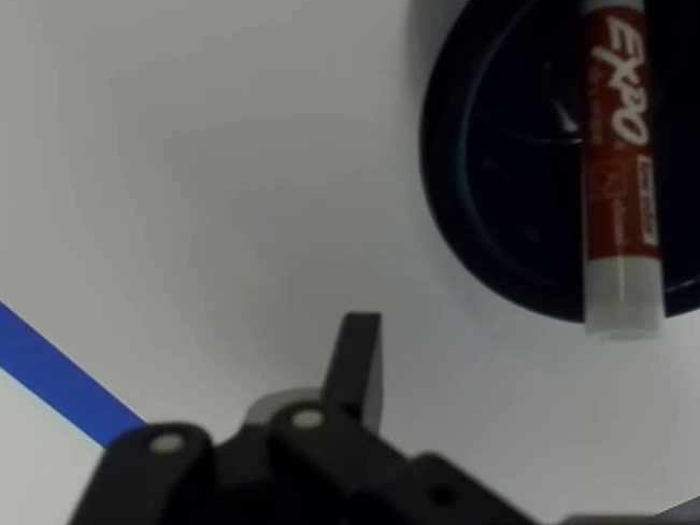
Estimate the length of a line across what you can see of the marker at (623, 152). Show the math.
Actual size: about 1.6 cm
Edge pixels: (582, 153), (652, 152)
Size in the image = sqrt((652 - 582)^2 + (153 - 152)^2) = 70 px
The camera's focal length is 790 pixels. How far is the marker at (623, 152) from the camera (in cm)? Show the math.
Depth = focal length * actual size / size in the image = 790 * 1.6 / 70 = 18.1 cm
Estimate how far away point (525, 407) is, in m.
0.335
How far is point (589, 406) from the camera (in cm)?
33.9
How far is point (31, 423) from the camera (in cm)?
31.6
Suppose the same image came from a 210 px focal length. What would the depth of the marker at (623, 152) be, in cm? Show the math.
Depth = focal length * actual size / size in the image = 210 * 1.6 / 70 = 4.8 cm
